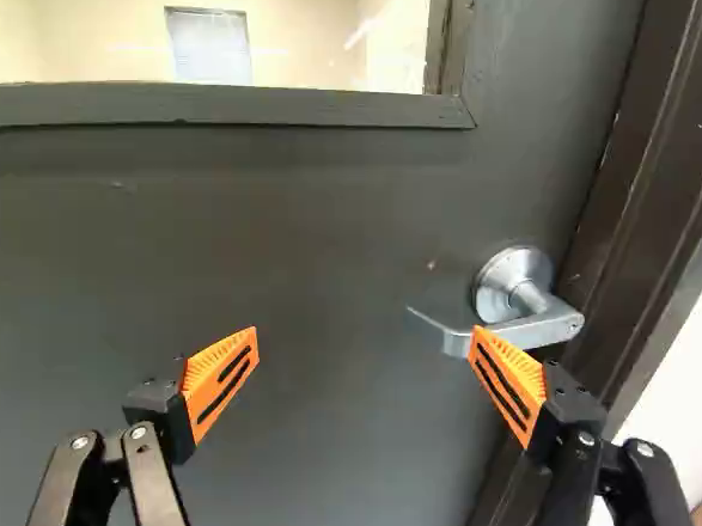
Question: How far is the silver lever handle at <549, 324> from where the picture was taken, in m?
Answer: 0.220

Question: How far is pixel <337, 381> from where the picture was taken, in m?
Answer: 0.283

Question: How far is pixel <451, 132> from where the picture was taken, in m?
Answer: 0.212

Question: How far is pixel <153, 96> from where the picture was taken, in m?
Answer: 0.158

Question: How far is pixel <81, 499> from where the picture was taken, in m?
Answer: 0.086

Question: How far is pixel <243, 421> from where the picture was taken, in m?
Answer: 0.275

